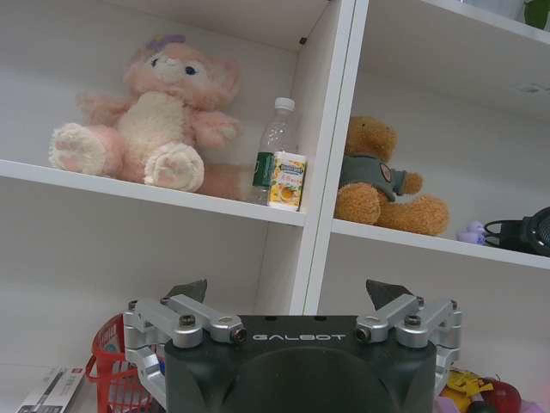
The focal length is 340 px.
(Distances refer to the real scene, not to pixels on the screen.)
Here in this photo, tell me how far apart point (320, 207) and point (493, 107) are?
1.931ft

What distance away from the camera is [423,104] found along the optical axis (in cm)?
73.3

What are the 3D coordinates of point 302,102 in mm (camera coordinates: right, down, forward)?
(51, -179, 565)

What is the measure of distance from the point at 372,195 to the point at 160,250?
15.61 inches

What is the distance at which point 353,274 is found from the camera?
0.707 m

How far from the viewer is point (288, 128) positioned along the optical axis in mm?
533

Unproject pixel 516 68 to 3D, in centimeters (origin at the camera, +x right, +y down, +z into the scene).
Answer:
(43.5, -25.0, 59.2)

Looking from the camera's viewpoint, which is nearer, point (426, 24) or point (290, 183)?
point (290, 183)

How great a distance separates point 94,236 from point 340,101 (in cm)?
48.4

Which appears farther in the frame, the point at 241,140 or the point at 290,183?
the point at 241,140

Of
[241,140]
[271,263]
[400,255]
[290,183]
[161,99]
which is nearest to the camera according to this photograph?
[290,183]

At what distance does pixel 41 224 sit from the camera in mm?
591

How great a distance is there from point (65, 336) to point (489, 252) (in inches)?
28.34

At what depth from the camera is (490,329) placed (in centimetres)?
77.5

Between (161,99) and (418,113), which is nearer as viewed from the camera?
(161,99)

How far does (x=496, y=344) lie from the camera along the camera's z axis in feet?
2.556

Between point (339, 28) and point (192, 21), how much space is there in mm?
312

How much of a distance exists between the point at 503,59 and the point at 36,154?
82.6cm

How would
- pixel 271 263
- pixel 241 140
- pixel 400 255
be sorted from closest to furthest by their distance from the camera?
1. pixel 271 263
2. pixel 241 140
3. pixel 400 255

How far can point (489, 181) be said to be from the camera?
772 millimetres

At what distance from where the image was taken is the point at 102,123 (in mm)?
508

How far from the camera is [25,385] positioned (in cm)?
53.3

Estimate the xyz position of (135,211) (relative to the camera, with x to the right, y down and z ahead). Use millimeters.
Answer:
(-251, 3, 621)
